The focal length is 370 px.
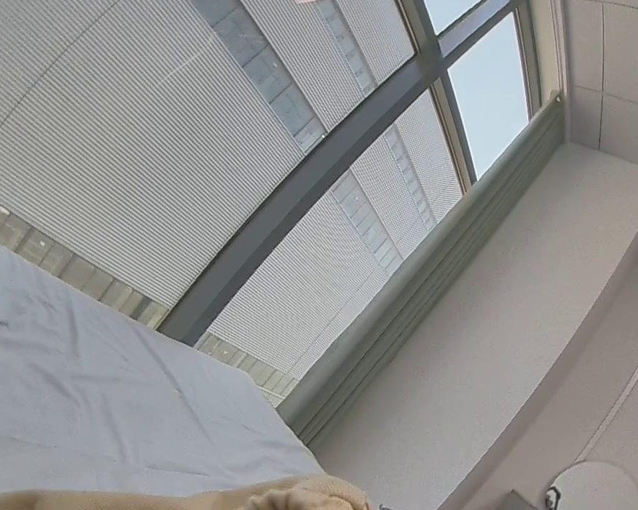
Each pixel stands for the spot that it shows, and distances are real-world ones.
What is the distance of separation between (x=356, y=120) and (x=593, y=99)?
1653mm

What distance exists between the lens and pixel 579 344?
76.09 inches

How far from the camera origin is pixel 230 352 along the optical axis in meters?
1.568

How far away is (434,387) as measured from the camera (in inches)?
73.50

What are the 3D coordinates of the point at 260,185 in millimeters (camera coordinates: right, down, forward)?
(-231, -274, 1484)

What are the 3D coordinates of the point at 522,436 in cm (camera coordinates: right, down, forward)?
(135.6, 117.8, 206.7)

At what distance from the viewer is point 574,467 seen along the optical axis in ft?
5.909

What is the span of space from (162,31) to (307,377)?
1.556 m

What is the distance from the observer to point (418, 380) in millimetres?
1928

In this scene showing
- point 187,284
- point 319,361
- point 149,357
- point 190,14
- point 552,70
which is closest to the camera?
point 149,357

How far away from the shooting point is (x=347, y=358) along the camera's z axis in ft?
5.988

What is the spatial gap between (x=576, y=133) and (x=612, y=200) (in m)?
0.587

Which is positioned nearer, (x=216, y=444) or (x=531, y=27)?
(x=216, y=444)

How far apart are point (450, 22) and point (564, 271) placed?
4.879 feet

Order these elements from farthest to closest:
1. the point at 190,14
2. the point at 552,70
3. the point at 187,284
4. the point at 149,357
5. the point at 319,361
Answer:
1. the point at 552,70
2. the point at 319,361
3. the point at 187,284
4. the point at 190,14
5. the point at 149,357

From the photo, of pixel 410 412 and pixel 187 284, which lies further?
pixel 410 412

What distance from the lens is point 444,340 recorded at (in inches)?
78.47

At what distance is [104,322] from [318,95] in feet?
3.674

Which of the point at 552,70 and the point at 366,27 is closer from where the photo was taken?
the point at 366,27

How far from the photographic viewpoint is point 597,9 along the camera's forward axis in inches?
59.13

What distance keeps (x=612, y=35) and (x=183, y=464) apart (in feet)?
8.533

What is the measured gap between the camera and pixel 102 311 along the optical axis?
997 mm

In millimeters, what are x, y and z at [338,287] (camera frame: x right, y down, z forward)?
(93, 156, 1826)
